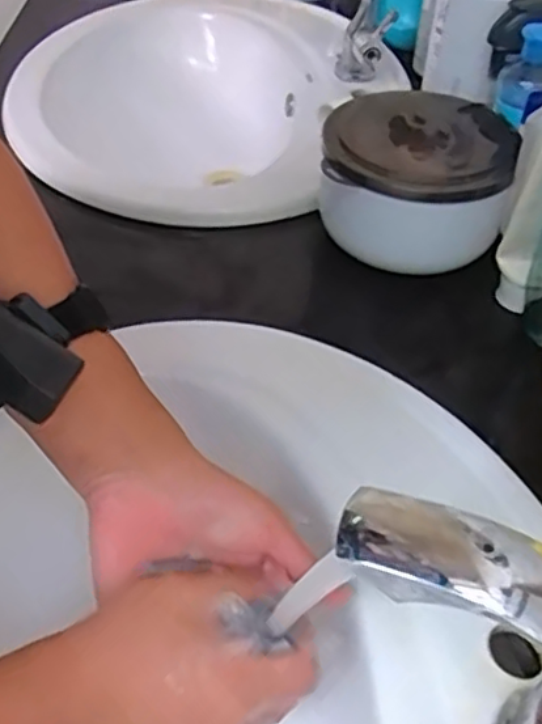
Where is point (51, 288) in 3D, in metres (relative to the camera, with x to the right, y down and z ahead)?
(-0.110, -0.037, 0.373)

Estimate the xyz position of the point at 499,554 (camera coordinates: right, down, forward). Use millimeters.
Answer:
(80, 67, 282)

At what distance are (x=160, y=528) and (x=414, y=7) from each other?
2.577 feet

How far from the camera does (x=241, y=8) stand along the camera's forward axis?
1.05 m

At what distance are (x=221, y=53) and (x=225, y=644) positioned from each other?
0.84 m

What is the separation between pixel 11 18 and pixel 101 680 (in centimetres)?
110.6

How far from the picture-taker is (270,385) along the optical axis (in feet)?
1.71

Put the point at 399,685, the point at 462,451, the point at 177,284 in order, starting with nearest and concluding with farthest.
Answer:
the point at 399,685, the point at 462,451, the point at 177,284

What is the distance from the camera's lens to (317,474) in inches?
18.79

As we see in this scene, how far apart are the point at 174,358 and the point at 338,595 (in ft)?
0.65

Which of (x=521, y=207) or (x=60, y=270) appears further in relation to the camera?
(x=521, y=207)

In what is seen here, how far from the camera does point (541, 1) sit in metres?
0.63

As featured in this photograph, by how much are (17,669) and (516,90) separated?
568 millimetres

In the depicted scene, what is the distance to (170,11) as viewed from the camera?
40.29 inches

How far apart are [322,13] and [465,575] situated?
91.9 cm

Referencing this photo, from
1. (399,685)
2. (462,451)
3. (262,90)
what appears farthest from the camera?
(262,90)

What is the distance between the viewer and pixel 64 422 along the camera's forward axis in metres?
0.39

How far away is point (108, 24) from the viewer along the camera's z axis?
962mm

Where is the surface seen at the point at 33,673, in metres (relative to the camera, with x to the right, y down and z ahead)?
(-0.103, 0.133, 0.338)

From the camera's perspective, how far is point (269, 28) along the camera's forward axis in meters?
0.99

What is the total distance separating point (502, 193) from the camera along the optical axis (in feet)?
1.92

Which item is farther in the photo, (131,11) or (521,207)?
(131,11)

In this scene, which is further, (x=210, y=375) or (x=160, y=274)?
(x=160, y=274)
